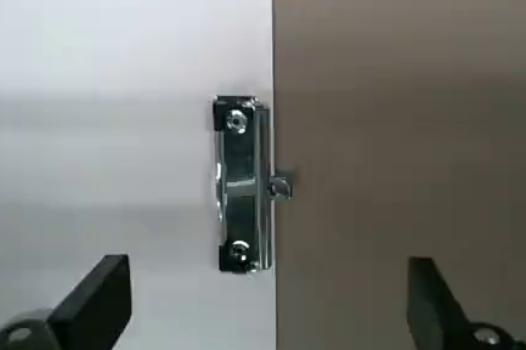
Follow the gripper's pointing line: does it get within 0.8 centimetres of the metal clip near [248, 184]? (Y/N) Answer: N
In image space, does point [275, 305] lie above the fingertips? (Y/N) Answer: N
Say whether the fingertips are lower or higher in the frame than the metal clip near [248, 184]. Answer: lower
